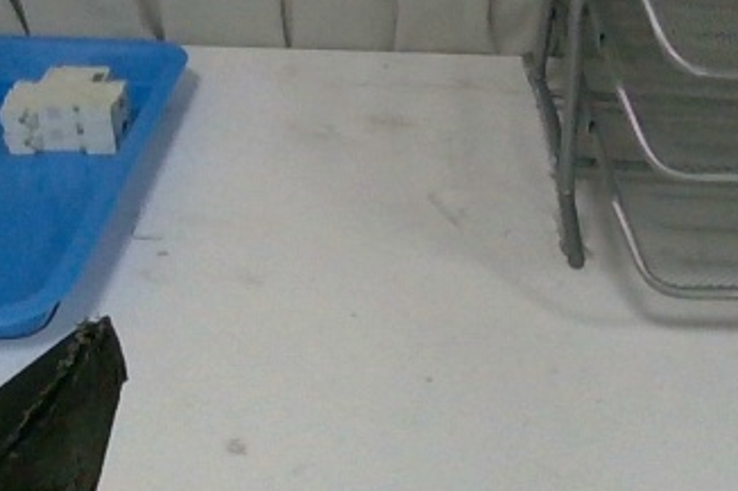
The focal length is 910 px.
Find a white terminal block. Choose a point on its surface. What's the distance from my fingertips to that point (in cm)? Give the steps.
Where the fingertips would meet: pixel (470, 332), depth ≈ 10.2 cm
White terminal block: pixel (71, 107), depth ≈ 61.9 cm
Ahead = object depth - fingertip depth = 61.9 - 10.2 = 51.7 cm
Right of the fingertips ≈ -22.8 cm
Down from the fingertips ≈ -4.5 cm
Straight-line distance = √(ahead² + right² + down²) = √(51.7² + (-22.8)² + (-4.5)²) = 56.7 cm
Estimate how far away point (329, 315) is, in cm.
49.5
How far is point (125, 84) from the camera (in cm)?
64.9
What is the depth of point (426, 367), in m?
0.463
